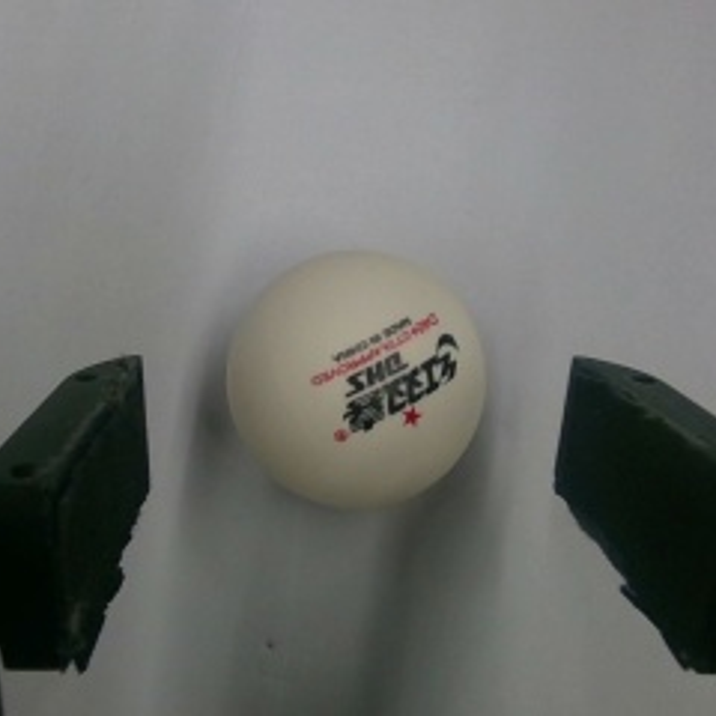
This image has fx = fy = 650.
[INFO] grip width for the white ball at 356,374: 0.04 m.
